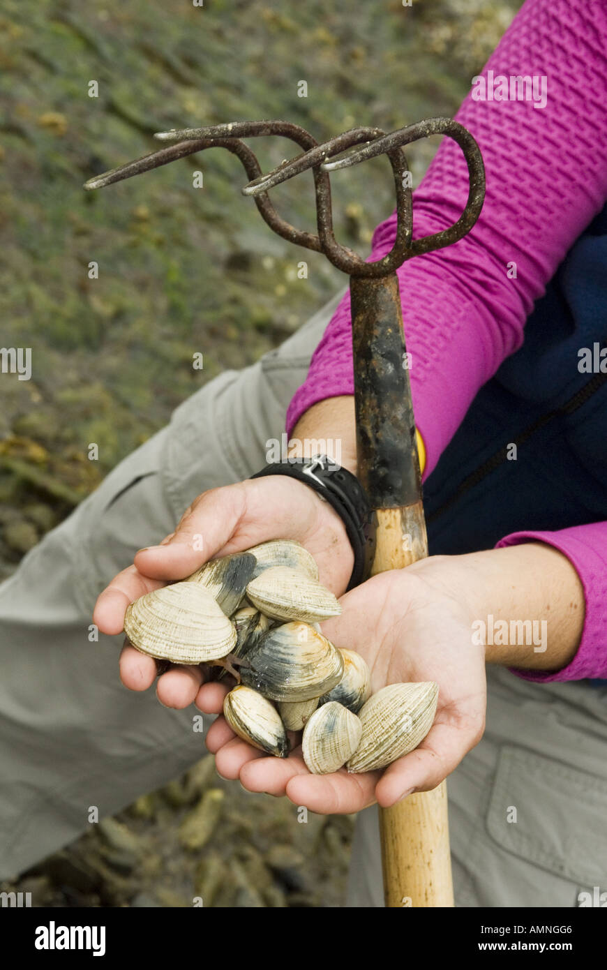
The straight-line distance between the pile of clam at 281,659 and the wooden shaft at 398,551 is 96 mm.
